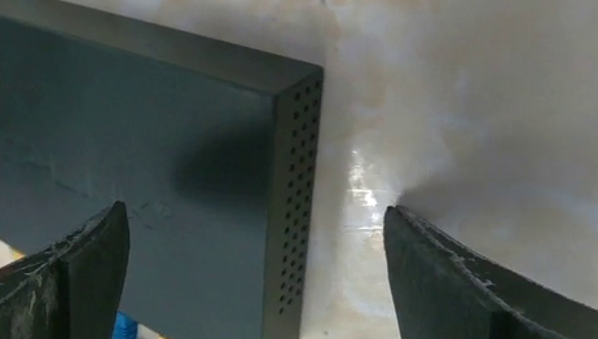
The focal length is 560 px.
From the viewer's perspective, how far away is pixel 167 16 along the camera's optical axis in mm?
164

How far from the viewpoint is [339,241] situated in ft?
0.546

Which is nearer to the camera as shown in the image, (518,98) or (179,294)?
(518,98)

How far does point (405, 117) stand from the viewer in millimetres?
138

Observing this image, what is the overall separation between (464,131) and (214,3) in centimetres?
7.6

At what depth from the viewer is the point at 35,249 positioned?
0.211 meters

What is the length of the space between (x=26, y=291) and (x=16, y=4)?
0.126 metres

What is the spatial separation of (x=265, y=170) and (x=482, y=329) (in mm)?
65

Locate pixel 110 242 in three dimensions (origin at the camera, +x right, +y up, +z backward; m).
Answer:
(-0.043, -0.017, -0.128)

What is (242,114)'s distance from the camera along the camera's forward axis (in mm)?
132

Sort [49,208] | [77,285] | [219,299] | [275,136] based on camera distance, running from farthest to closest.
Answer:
1. [49,208]
2. [219,299]
3. [275,136]
4. [77,285]

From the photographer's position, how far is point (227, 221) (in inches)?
5.90

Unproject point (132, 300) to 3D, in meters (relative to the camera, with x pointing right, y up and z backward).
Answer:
(-0.057, -0.044, -0.190)

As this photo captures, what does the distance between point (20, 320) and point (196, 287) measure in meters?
0.089

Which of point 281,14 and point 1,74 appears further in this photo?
point 1,74

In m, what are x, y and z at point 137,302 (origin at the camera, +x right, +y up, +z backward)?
(-0.054, -0.044, -0.188)

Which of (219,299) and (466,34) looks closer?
(466,34)

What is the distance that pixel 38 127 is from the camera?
177 millimetres

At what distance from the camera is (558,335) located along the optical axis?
7.1cm

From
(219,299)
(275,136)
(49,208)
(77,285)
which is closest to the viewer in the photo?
(77,285)

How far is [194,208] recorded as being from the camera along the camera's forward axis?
155 mm

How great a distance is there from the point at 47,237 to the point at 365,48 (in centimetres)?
13.8

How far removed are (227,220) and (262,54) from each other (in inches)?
1.78
